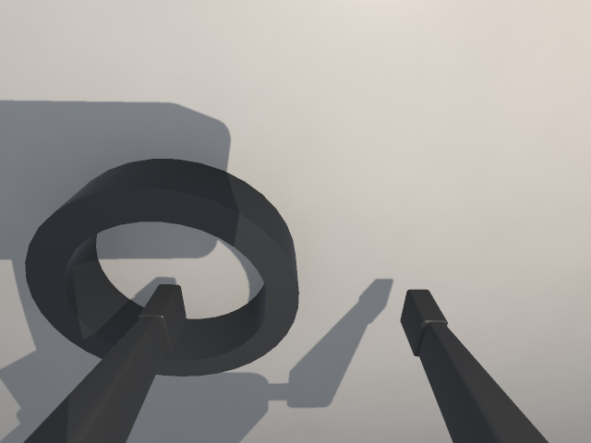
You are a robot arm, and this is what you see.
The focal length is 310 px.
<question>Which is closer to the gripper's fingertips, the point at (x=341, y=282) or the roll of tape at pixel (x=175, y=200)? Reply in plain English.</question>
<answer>Between the roll of tape at pixel (x=175, y=200) and the point at (x=341, y=282), the end-of-arm tool is nearest to the point at (x=341, y=282).</answer>
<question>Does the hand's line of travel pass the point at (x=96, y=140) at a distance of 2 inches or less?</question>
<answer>No</answer>
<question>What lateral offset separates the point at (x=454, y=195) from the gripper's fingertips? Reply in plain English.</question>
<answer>To line the gripper up with the point at (x=454, y=195), it needs to move 2.7 inches right.</answer>
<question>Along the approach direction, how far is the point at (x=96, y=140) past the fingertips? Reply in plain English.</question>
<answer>Looking down the gripper's axis, the fingertips are behind the point at (x=96, y=140) by 0.3 inches.</answer>
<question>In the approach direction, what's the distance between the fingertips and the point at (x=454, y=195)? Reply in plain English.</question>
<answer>For the fingertips to be even with the point at (x=454, y=195), the arm must advance 0.8 inches.</answer>
